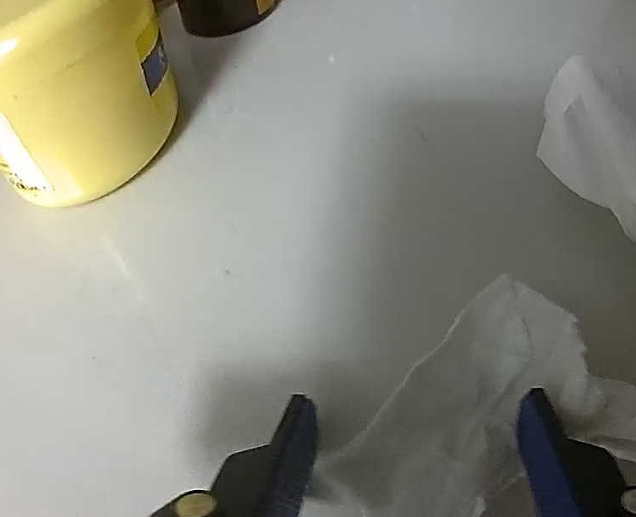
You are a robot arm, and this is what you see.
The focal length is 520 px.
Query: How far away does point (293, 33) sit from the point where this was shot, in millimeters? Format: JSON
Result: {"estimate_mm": 234}
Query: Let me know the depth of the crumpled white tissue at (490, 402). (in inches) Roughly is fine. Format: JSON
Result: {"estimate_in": 4}
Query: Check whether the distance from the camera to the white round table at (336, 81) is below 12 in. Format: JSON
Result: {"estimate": true}
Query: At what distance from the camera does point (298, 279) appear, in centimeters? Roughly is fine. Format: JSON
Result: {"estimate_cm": 15}
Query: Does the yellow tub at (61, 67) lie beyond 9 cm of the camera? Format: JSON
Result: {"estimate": true}
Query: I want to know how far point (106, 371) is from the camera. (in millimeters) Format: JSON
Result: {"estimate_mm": 145}
